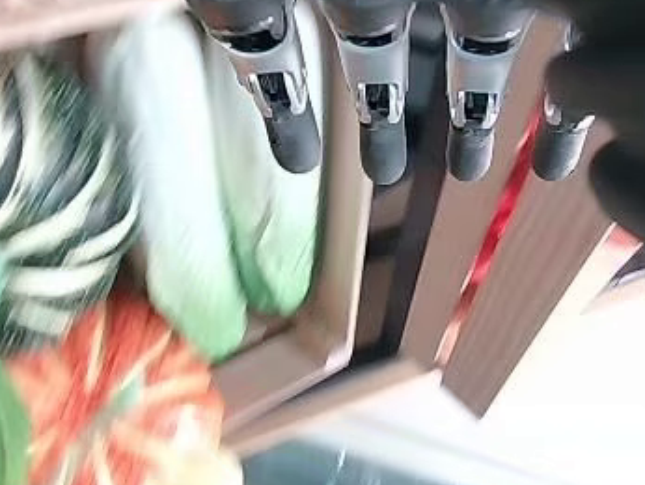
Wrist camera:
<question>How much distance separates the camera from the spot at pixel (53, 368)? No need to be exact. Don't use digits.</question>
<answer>three hundred ninety-seven millimetres</answer>
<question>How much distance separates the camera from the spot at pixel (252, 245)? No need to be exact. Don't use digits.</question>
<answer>four hundred forty-one millimetres</answer>
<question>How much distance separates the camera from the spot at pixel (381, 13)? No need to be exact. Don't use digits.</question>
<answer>one hundred twenty-one millimetres</answer>
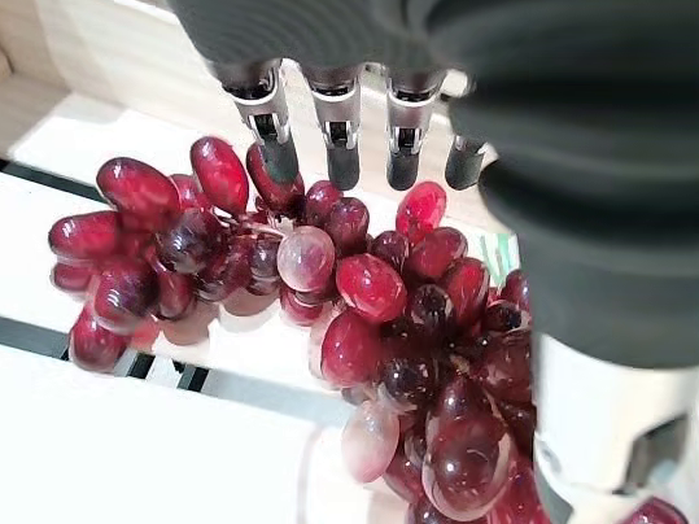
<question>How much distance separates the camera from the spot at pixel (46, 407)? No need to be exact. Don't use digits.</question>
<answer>one hundred twenty-two millimetres</answer>
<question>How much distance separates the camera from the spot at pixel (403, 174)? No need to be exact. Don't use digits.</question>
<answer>one hundred sixty-three millimetres</answer>
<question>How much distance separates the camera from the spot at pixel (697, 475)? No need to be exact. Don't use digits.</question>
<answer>one hundred twenty-one millimetres</answer>
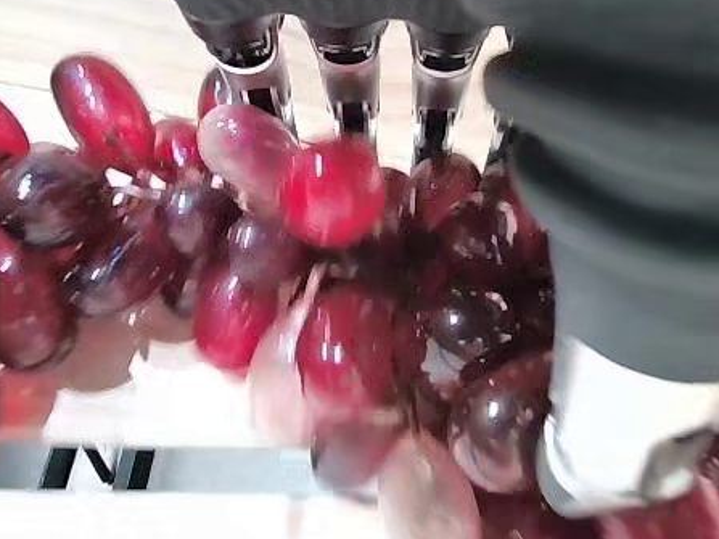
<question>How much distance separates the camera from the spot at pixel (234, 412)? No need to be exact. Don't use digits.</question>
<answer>one hundred nineteen millimetres</answer>
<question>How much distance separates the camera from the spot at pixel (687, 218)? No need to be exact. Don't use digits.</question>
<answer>forty-nine millimetres</answer>
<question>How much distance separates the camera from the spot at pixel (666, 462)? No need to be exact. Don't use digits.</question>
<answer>seventy-six millimetres</answer>
